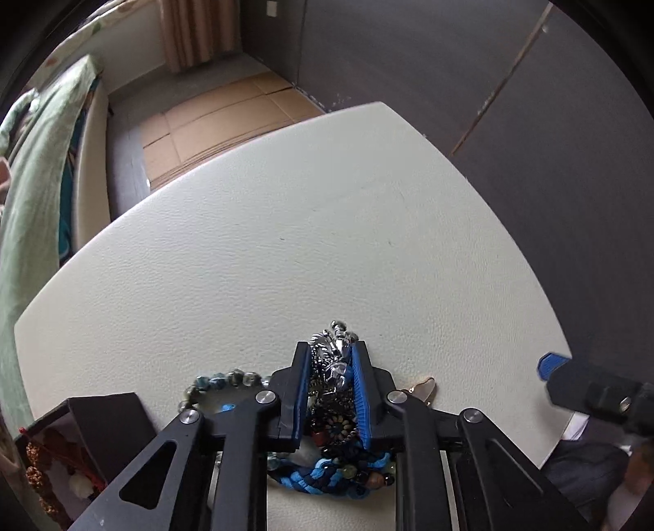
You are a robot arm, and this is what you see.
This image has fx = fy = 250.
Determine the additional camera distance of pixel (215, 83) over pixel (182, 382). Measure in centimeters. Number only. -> 68.8
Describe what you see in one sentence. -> My gripper is over a pile of beaded and braided jewelry on a pale table, with a dark open box of beads to the left and a bed and flattened cardboard in the background.
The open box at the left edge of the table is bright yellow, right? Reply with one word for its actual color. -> Black
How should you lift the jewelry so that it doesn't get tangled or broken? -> Gently, one piece at a time.
